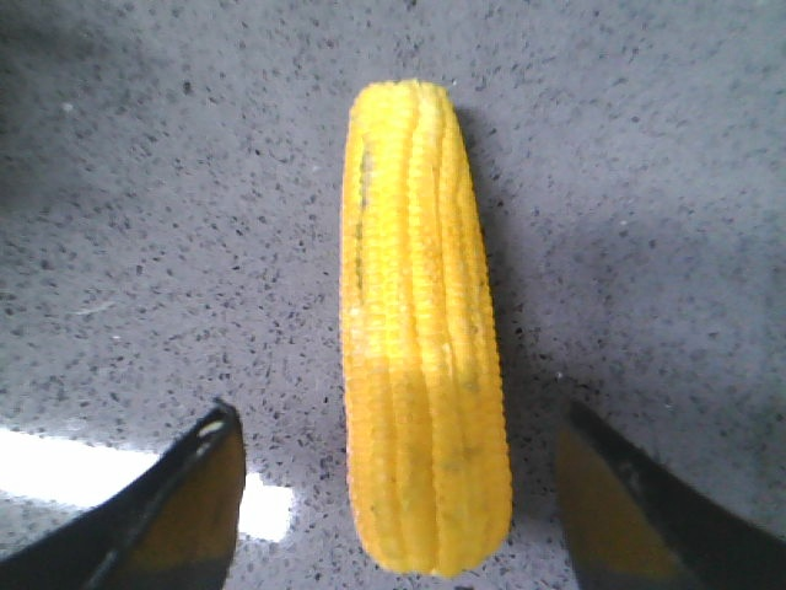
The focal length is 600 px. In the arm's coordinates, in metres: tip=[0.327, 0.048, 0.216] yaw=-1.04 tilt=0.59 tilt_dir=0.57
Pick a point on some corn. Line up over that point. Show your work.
Corn: pixel (426, 445)
Going straight down, the gripper lands at: (405, 437)
Error right in the picture: about 0.006 m
Error up in the picture: about -0.002 m
Picture right, in the arm's axes = (cos(yaw), sin(yaw)) = (cos(-1.04), sin(-1.04)) = (0.506, -0.862)
Picture up, in the arm's axes = (-sin(yaw), cos(yaw)) = (0.862, 0.506)
Move = error right * picture right + error up * picture up = 0.006 * (0.506, -0.862) + (-0.002) * (0.862, 0.506) = (0.001, -0.006) m
Goal = tip + move = (0.327, 0.048) + (0.001, -0.006) = (0.328, 0.042) m
Length of the move = sqrt(0.001^2 + (-0.006)^2) = 0.006 m
Lined up to begin with (within 0.02 m)? 0.006 < 0.02, so yes
